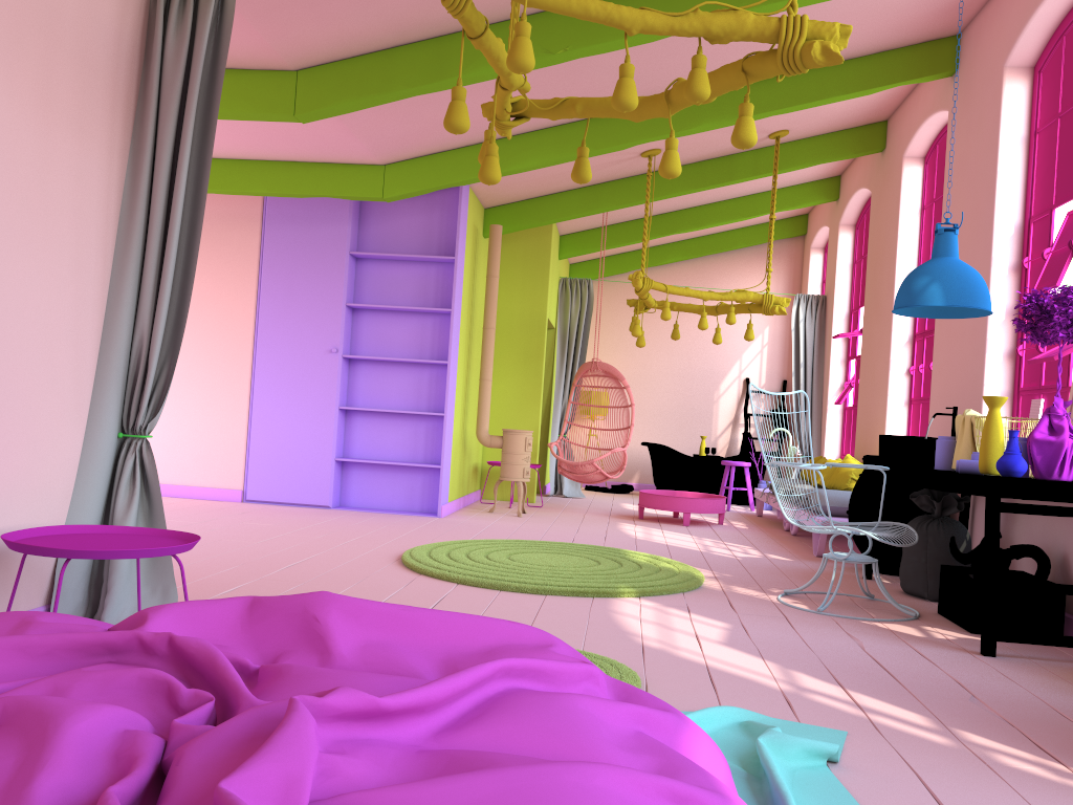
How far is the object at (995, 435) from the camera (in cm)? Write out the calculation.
Edges: (996, 396), (991, 475)
Actual span: about 39.1 cm
Apparent span = sqrt((996 - 991)^2 + (475 - 396)^2) = 79 px
Focal length: about 930 px
Depth = focal length * actual span / apparent span = 930 * 39.1 / 79 = 460.3 cm
